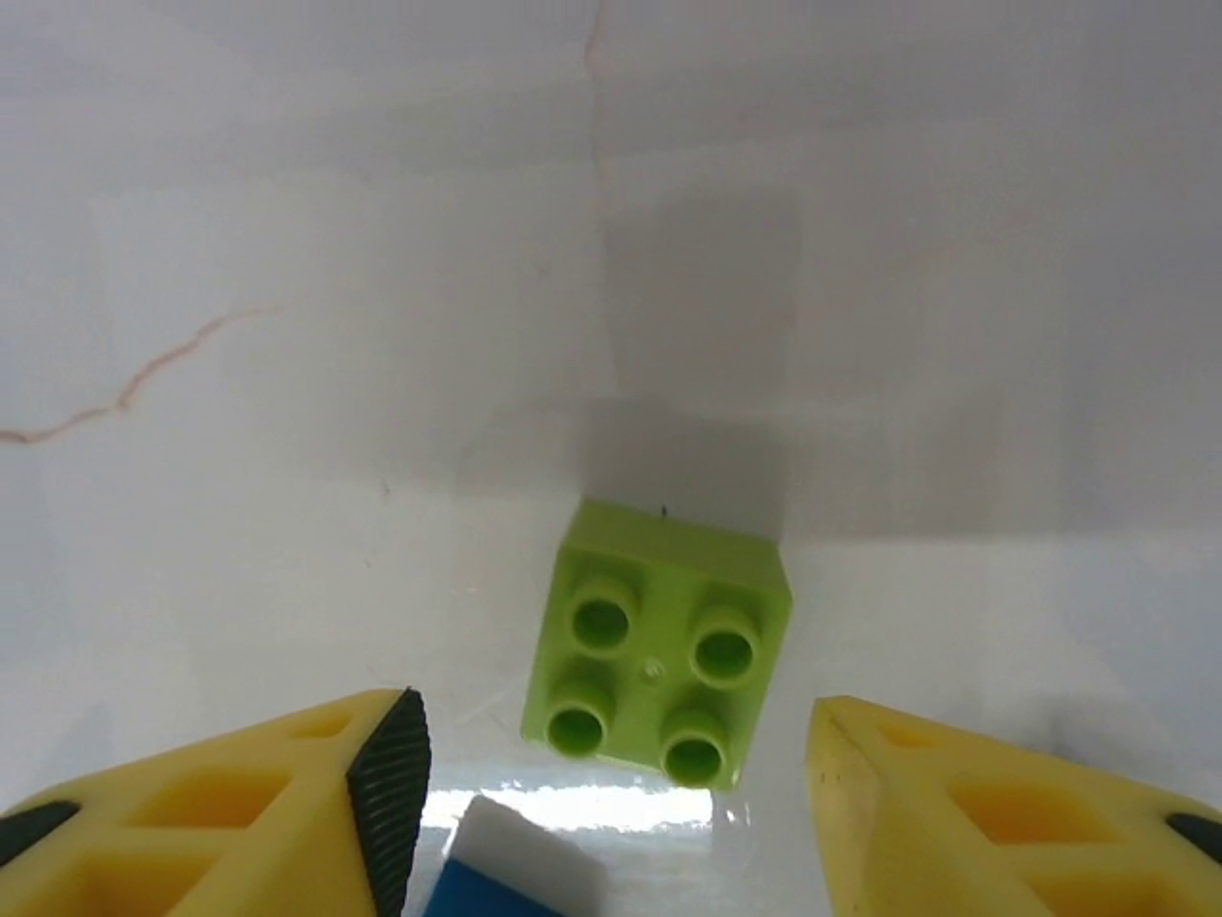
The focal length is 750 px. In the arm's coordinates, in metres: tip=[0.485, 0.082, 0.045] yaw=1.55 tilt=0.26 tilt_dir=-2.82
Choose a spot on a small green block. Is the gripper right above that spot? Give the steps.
Small green block: pixel (669, 610)
Going straight down, the gripper lands at: (623, 694)
Gap right in the image ≈ 0.006 m
Gap up in the image ≈ 0.013 m
Image right, in the arm's axes = (cos(yaw), sin(yaw)) = (cos(1.55), sin(1.55)) = (0.021, 1.000)
Image up, in the arm's axes = (-sin(yaw), cos(yaw)) = (-1.000, 0.021)
Move = gap right × image right + gap up × image up = 0.006 × (0.021, 1.000) + 0.013 × (-1.000, 0.021) = (-0.013, 0.006) m
Target = tip + move = (0.485, 0.082) + (-0.013, 0.006) = (0.472, 0.088) m
Length of the move = √((-0.013)² + 0.006²) = 0.014 m
Lined up (within 0.02 m)? 0.014 < 0.02, so yes
